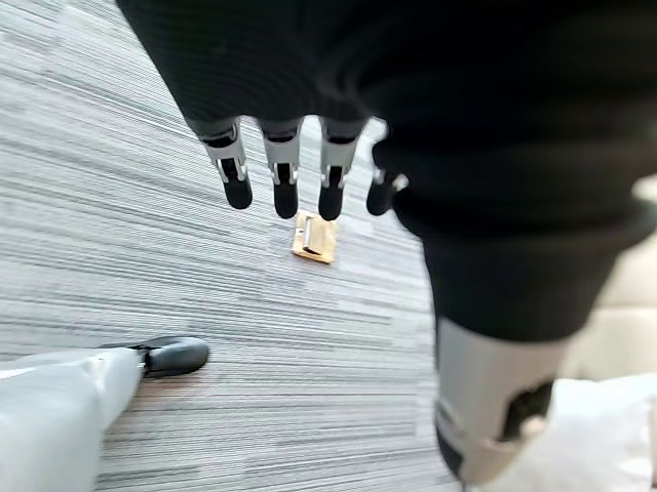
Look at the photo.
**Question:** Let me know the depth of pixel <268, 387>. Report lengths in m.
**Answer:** 0.679

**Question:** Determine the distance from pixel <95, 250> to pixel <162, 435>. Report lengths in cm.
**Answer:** 34.4

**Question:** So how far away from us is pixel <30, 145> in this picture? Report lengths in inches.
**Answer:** 20.6

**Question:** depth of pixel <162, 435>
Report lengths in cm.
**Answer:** 57.0

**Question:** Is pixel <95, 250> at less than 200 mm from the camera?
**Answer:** no

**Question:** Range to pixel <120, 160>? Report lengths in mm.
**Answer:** 589

